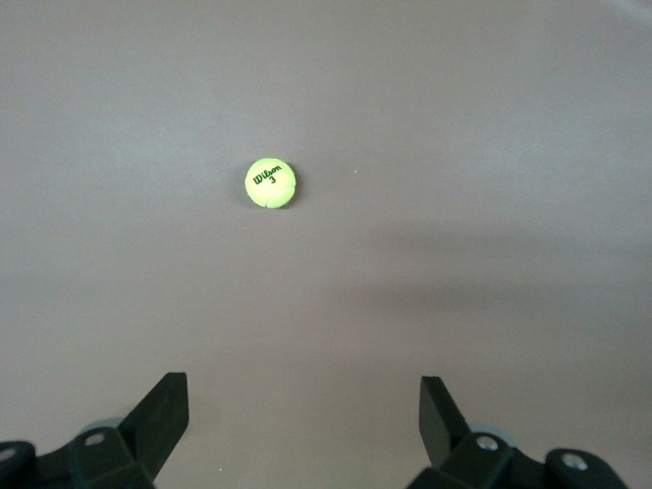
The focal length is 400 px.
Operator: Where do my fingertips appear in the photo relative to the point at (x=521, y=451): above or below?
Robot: above
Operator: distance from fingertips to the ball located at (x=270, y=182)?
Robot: ~39.8 cm
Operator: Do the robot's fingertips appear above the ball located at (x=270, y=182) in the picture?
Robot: no
